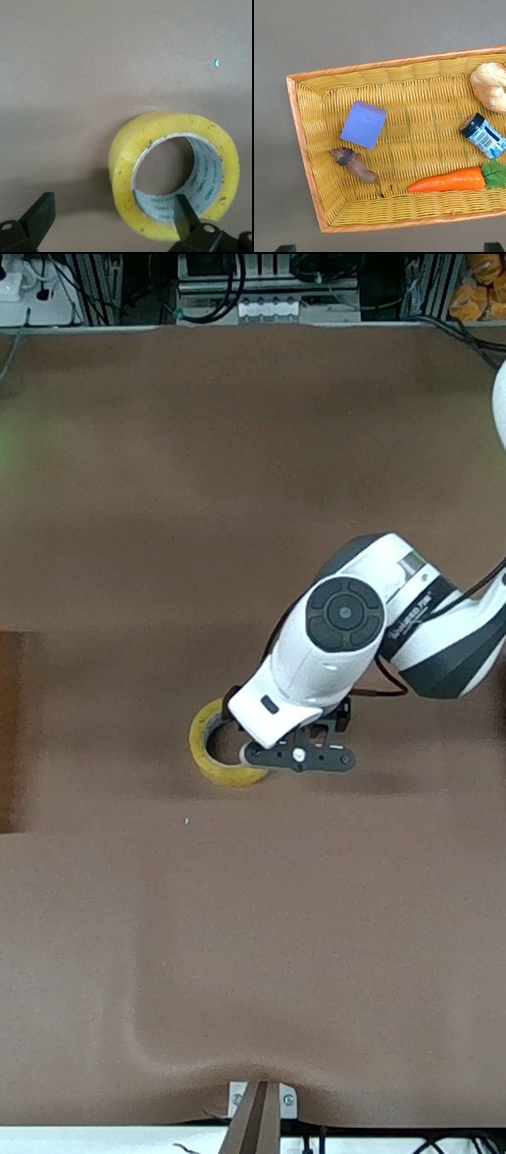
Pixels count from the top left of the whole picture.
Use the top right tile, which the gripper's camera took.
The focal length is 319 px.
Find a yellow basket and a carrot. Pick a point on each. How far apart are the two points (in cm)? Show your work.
Yellow basket: pixel (305, 148), depth ≈ 53.3 cm
Carrot: pixel (448, 179), depth ≈ 57.9 cm
Gap across the image ≈ 25.2 cm
Depth gap = 57.9 − 53.3 = 4.6 cm
Total distance = √(gap across the image² + depth gap²) = √(25.2² + 4.6²) = 25.6 cm
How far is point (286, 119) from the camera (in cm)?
59.9
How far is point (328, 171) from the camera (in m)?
0.58
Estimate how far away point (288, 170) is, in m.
0.61
